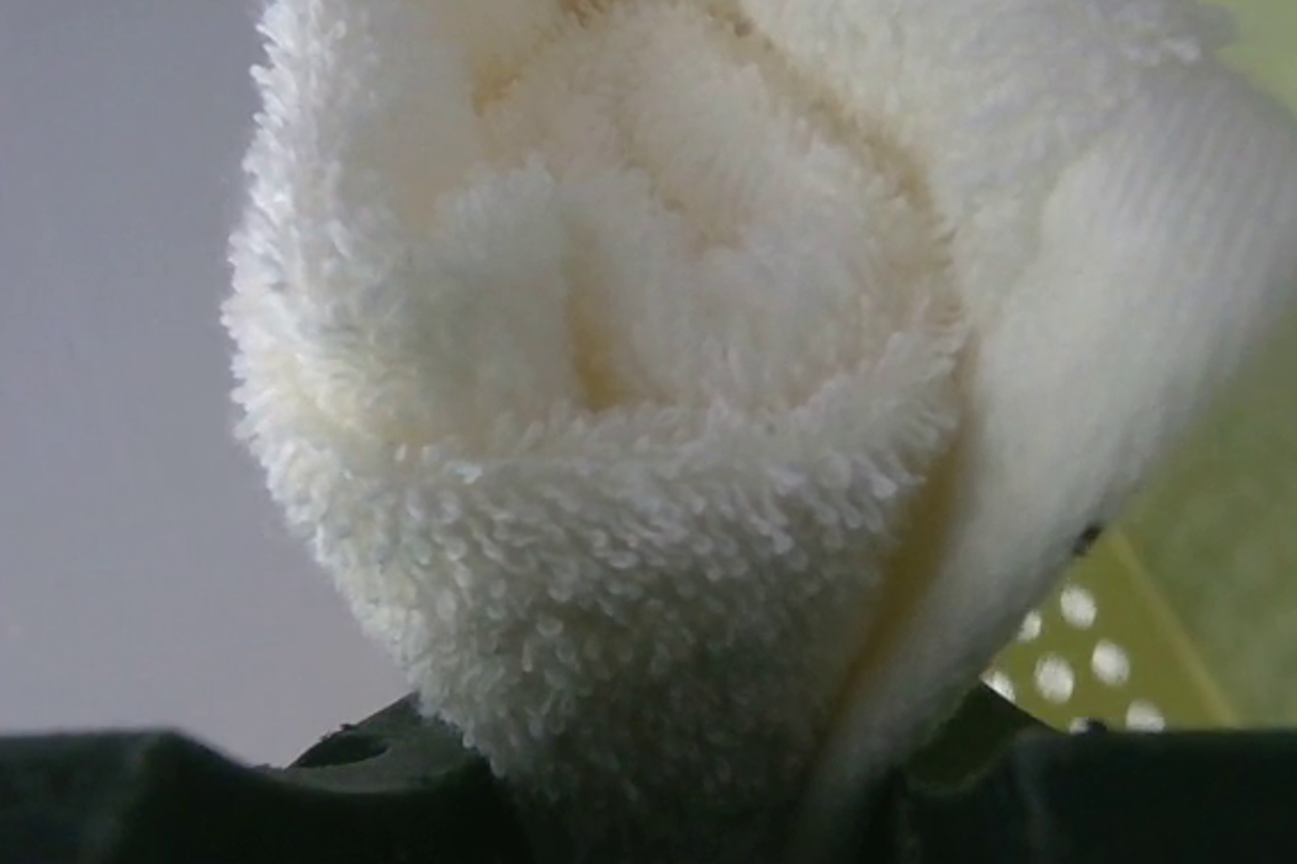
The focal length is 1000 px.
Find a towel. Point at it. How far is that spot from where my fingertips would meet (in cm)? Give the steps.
Where the fingertips would meet: at (720, 553), depth ≈ 14.9 cm
Towel: at (789, 223), depth ≈ 7.3 cm
Forward = object depth − fingertip depth = 7.3 − 14.9 = -7.6 cm
Right of the fingertips ≈ 0.9 cm
Down from the fingertips ≈ -3.4 cm
Straight-line distance = √(forward² + right² + down²) = √((-7.6)² + 0.9² + (-3.4)²) = 8.4 cm
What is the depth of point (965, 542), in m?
0.071
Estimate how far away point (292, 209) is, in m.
0.066
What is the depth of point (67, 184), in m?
0.227
